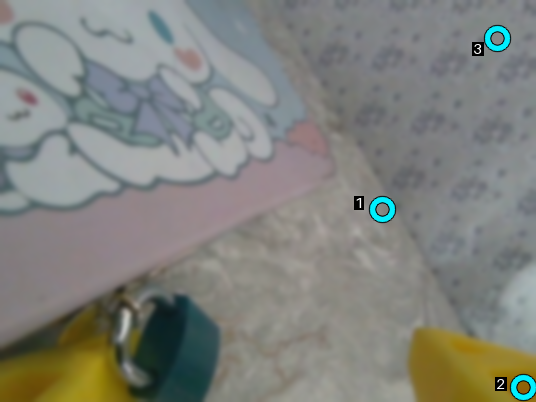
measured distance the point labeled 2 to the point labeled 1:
43.0 centimeters
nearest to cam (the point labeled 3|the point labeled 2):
The point labeled 2
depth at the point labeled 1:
48.3 centimeters
